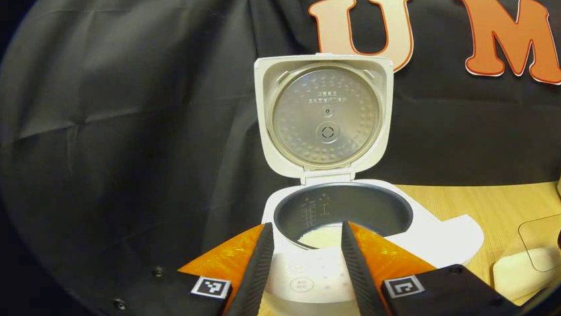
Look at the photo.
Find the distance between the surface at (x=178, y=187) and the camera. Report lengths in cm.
58.2 cm

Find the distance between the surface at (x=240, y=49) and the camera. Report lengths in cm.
69.1 cm

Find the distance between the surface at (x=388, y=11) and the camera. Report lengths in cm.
37.1 cm

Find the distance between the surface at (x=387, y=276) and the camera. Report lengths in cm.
7.7 cm

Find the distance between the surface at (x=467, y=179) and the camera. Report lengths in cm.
44.3 cm

